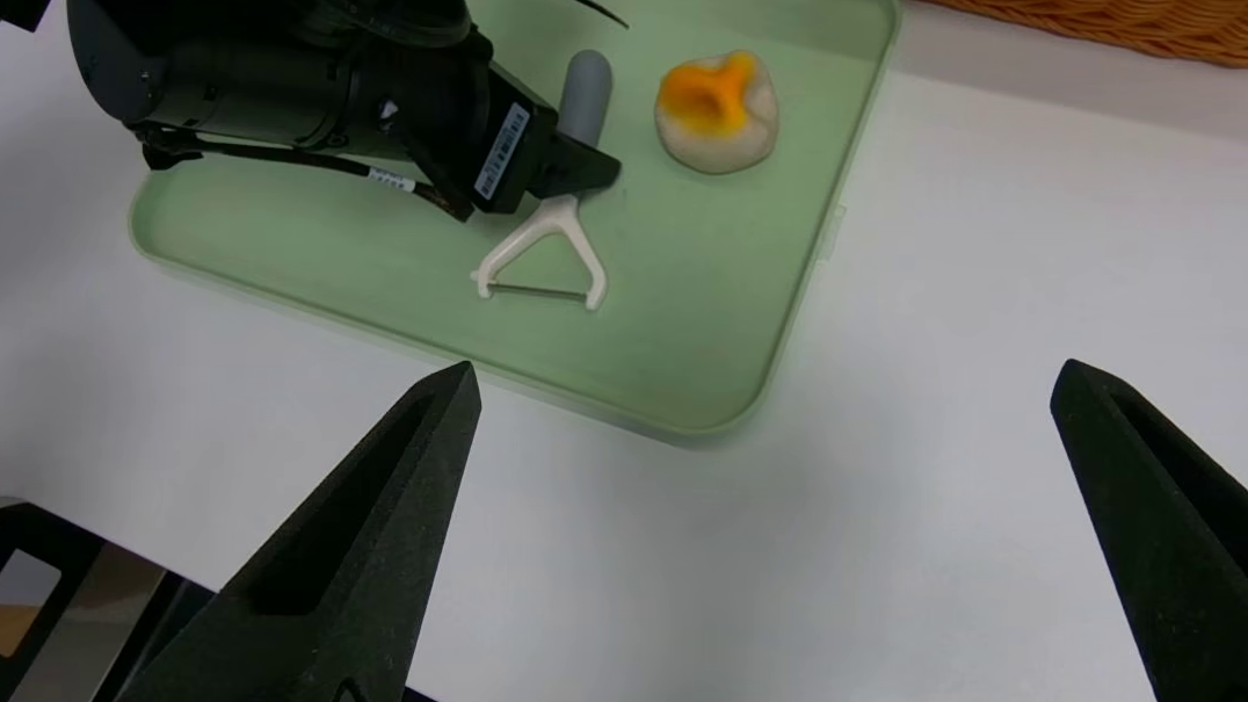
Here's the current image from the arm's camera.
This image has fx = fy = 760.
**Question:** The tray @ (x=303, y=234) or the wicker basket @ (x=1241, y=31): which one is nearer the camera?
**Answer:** The wicker basket.

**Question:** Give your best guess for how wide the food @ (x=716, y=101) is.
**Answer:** 5.8 cm.

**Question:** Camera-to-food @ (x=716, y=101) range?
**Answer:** 34.7 cm.

